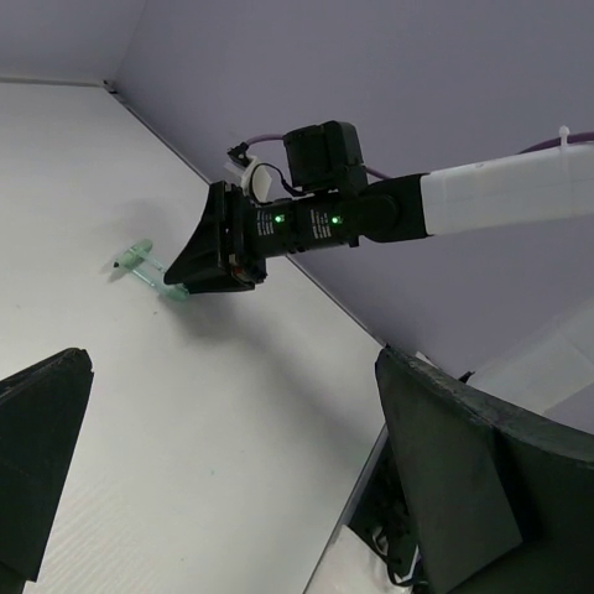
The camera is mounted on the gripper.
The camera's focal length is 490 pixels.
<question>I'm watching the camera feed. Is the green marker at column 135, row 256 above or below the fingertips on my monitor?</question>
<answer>above</answer>
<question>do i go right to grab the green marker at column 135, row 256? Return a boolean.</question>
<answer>false</answer>
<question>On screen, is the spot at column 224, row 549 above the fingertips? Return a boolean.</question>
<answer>false</answer>
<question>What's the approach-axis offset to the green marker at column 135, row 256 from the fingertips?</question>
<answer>around 31.1 cm</answer>
